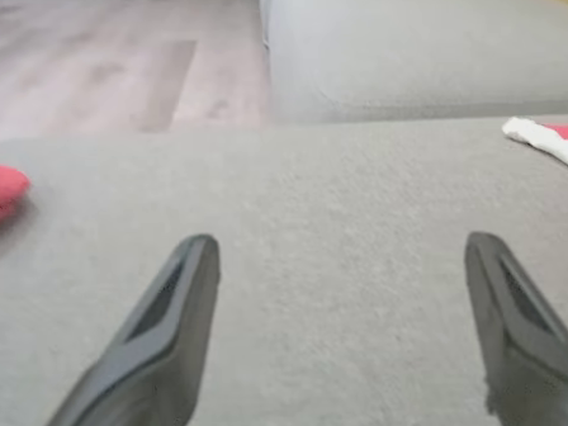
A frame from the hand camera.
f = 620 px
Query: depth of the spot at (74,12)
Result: About 119.3 in.
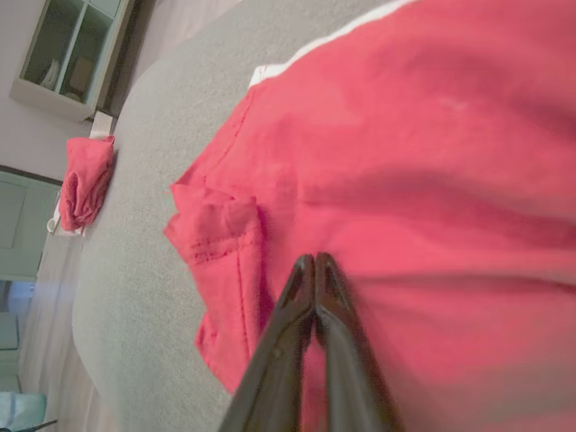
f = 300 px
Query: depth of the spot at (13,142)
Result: About 72.2 in.
